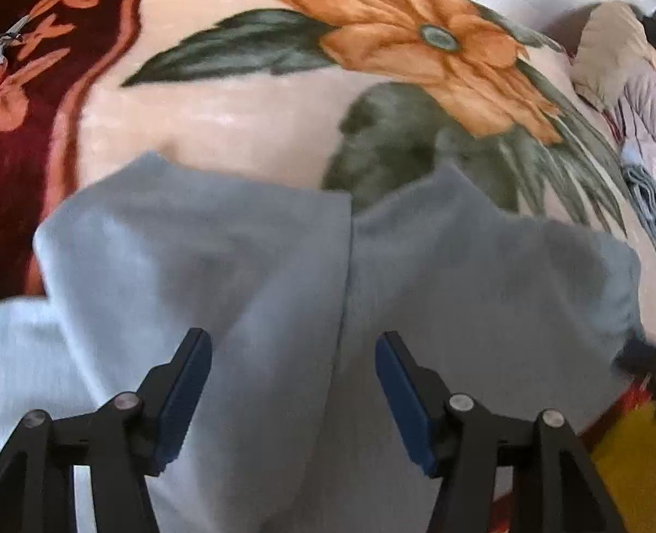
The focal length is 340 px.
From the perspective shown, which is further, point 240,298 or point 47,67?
point 47,67

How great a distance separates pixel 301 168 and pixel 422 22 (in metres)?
0.410

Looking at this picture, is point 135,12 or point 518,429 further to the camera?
point 135,12

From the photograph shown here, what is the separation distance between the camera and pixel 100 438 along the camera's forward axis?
0.183ft

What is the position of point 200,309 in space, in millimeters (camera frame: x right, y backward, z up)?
(-56, -141, -19)

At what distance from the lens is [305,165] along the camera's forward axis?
219 millimetres

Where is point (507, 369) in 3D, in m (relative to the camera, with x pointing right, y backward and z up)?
(0.123, -0.196, -0.069)

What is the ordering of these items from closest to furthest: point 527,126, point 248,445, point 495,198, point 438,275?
1. point 248,445
2. point 438,275
3. point 495,198
4. point 527,126

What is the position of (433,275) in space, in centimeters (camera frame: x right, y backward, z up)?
(6.2, -19.0, -0.6)

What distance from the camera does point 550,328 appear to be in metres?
0.218

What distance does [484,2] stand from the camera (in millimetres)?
607

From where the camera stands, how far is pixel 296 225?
0.175m

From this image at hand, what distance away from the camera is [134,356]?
124mm

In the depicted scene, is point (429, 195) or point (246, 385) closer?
point (246, 385)

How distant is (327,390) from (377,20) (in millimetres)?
474

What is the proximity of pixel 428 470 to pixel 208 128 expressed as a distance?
0.234 m

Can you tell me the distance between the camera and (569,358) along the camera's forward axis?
0.220 m

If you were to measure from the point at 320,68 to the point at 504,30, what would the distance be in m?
0.501

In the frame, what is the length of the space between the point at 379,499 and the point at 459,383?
81 millimetres

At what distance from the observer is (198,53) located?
10.15 inches

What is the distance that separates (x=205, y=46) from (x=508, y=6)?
871mm

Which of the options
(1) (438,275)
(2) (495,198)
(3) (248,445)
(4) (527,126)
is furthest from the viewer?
(4) (527,126)

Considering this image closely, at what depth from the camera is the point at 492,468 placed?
57 mm
